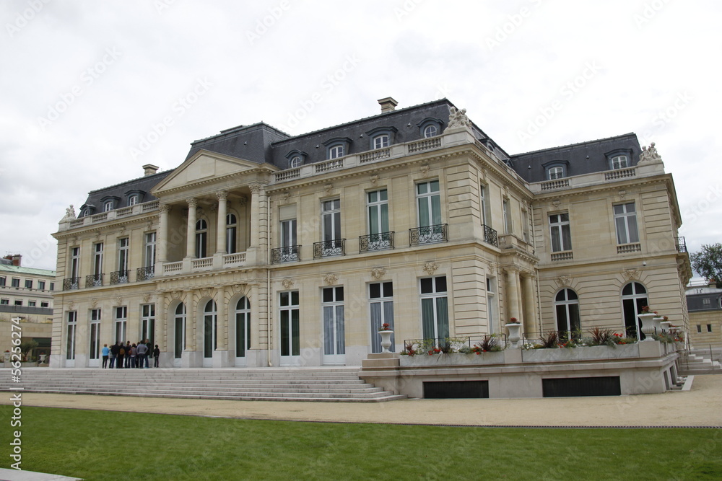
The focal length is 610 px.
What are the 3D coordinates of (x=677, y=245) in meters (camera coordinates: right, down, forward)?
(15.68, 0.25, 29.98)

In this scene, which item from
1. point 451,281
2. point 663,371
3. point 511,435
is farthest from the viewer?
point 451,281

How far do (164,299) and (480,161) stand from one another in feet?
57.1

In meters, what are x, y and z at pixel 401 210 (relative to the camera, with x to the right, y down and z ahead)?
(1.74, -1.27, 25.89)

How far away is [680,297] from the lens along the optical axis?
2908cm

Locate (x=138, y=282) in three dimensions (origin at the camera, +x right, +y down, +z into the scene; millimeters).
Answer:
(-12688, 2393, 34594)

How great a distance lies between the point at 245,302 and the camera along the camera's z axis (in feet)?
95.3

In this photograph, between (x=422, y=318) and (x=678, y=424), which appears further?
(x=422, y=318)

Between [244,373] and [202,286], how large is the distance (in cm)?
858

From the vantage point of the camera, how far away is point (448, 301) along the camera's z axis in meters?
24.2

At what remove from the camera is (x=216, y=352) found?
93.7 ft

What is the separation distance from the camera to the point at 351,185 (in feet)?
89.7

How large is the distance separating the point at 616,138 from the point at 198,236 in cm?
2315

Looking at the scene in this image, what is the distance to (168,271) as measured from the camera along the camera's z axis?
31609mm

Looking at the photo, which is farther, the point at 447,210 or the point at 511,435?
the point at 447,210

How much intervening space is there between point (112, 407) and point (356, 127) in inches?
683

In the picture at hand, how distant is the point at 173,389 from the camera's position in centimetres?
2145

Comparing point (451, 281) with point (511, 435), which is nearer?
point (511, 435)

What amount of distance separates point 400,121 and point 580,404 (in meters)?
16.9

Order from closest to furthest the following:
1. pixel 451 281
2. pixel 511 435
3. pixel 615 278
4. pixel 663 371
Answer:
pixel 511 435
pixel 663 371
pixel 451 281
pixel 615 278

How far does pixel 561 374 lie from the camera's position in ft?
56.1

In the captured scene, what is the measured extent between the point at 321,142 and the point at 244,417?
61.3ft

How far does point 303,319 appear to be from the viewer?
89.7 feet
